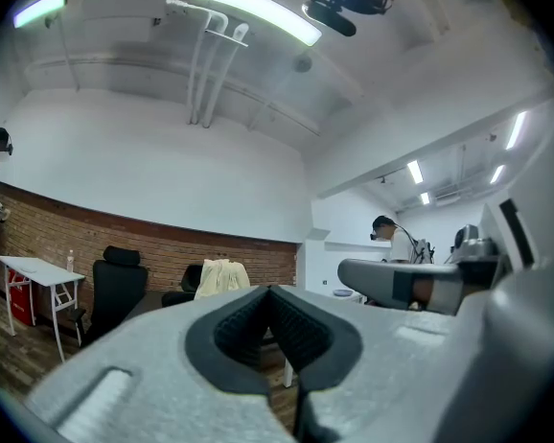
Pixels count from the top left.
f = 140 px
Give me the direct distance from the point at (158, 220) to the point at (167, 182). Report lengths in m.

Around 0.41 meters.

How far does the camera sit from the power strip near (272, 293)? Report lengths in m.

I can't see the power strip here.

Is a brick wall visible?

Yep.

